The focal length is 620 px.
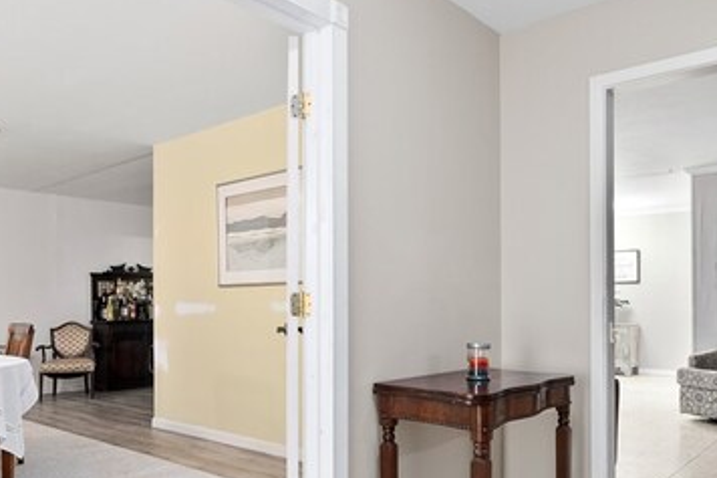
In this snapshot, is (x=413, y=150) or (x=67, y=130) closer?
(x=413, y=150)

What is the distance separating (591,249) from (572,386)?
0.65 m

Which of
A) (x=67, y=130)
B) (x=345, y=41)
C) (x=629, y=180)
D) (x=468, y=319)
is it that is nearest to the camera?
(x=345, y=41)

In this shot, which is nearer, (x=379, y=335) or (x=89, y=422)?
(x=379, y=335)

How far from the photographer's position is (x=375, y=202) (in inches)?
99.2

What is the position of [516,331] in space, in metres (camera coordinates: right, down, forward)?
(0.81, 0.48, 3.21)

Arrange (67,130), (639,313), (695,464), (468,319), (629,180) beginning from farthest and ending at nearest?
(639,313) → (629,180) → (67,130) → (695,464) → (468,319)

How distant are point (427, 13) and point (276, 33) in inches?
34.6

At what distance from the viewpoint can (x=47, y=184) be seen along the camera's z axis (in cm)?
707

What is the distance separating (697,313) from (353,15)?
19.6 feet

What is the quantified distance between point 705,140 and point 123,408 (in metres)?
6.13

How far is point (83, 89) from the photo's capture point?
414 centimetres

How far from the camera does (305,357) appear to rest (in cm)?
228

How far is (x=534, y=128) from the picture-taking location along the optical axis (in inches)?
128

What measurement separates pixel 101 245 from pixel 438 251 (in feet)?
21.0

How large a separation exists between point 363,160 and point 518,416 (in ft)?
3.82

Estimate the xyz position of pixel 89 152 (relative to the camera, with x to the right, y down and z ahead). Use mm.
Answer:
(-2477, -780, 5738)

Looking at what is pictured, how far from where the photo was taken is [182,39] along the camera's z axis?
3.46 m

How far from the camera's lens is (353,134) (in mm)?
2438

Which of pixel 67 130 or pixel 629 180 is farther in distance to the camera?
pixel 629 180

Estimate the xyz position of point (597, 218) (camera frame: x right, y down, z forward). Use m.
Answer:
(1.10, -0.08, 2.98)

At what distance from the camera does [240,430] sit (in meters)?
4.60

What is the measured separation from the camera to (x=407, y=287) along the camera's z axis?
266 cm
